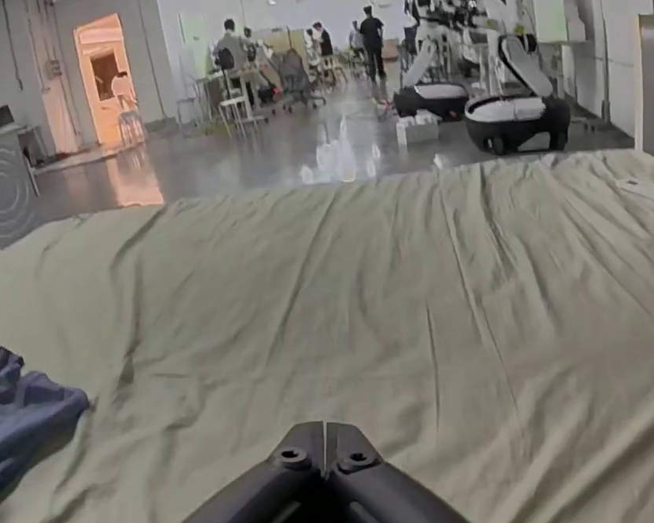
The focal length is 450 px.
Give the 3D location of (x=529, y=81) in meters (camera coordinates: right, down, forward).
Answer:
(1.372, -1.198, 2.630)

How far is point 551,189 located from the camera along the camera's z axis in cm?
87.8

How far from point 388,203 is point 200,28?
7.63 m

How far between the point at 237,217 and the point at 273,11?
710.4 cm

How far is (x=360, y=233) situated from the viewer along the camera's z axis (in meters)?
0.84

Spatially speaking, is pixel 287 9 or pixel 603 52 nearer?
pixel 603 52

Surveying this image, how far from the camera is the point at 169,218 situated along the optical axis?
1.13m

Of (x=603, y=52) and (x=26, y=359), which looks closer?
(x=26, y=359)

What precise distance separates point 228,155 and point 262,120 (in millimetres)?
1611

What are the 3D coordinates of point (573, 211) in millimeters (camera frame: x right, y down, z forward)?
(474, -92, 765)

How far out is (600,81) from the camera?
2.98 meters

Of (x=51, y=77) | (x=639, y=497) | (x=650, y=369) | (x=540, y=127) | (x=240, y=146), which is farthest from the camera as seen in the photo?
(x=51, y=77)

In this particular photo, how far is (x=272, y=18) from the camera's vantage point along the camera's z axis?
267.46 inches

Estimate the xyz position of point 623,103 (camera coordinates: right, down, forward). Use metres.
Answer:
(2.144, -1.112, 2.609)

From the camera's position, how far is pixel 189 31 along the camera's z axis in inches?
270.19

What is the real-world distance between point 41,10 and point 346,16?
552.1 cm

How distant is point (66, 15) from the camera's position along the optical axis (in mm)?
6229

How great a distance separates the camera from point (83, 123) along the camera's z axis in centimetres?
694.7

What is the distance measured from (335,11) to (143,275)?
725.3 cm

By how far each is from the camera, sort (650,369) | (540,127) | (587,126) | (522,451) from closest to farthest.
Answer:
(522,451)
(650,369)
(540,127)
(587,126)

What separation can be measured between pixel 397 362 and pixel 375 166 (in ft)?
9.16

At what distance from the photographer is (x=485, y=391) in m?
0.43
